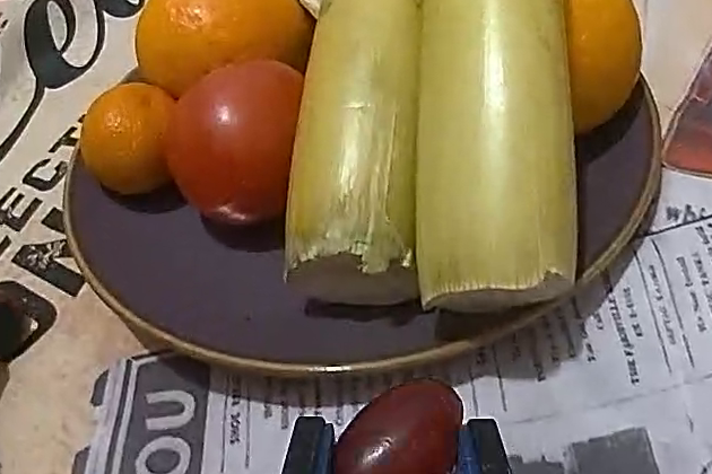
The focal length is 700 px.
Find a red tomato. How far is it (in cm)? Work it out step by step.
Location: (228, 139)
Opposite edges: (218, 220), (241, 62)
Apparent size = √((241 - 218)² + (220 - 62)²) = 160 px
True size ≈ 4.6 cm
Depth = focal length × true size / apparent size = 700 × 4.6 / 160 = 20.1 cm
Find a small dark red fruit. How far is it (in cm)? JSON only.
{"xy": [392, 455], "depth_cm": 11.1}
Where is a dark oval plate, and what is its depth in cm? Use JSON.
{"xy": [197, 287], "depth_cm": 19.2}
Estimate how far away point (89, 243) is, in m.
0.196
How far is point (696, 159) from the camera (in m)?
0.206
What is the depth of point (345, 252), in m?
0.159
